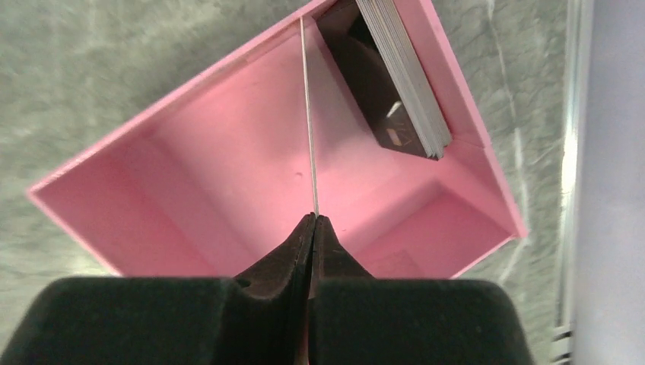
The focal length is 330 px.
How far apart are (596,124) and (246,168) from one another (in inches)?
11.48

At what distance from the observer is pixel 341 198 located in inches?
8.74

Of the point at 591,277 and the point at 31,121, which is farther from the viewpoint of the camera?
the point at 591,277

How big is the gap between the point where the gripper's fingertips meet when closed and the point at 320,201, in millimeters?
70

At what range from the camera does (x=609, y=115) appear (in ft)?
0.877

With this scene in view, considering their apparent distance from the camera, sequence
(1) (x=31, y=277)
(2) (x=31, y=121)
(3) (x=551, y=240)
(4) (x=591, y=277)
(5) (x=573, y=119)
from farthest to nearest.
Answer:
(4) (x=591, y=277), (3) (x=551, y=240), (5) (x=573, y=119), (1) (x=31, y=277), (2) (x=31, y=121)

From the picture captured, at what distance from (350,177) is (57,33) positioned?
178mm

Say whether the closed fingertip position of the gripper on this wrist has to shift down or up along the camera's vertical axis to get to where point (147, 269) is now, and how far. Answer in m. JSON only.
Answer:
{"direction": "down", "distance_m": 0.023}

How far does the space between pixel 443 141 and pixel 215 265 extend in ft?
0.527

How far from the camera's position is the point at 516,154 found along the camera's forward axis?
24.6 cm

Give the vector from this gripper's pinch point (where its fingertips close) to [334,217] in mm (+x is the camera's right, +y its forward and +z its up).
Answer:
(10, 75, -6)

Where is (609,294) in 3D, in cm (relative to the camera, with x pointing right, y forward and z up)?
(26.8, 31.1, -10.8)

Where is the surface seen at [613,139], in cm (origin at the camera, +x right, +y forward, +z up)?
(23.6, 27.0, 3.4)

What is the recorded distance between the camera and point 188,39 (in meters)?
0.180

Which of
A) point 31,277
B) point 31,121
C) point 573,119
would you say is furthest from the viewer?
point 573,119

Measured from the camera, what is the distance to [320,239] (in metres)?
0.111

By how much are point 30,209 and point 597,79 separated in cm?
41.0

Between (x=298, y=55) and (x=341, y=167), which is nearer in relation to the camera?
(x=298, y=55)

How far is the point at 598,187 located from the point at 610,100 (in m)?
0.078

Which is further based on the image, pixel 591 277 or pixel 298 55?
pixel 591 277

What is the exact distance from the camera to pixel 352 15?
0.149 meters

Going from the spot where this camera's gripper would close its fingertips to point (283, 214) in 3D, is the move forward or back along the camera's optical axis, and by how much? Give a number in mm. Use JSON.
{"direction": "forward", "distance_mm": 67}

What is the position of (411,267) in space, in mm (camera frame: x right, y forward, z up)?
(49, 195, -51)

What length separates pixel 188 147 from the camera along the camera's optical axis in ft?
0.635

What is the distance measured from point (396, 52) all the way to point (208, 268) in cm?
16.9

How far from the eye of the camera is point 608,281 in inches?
12.14

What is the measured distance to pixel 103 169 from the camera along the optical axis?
16.4 cm
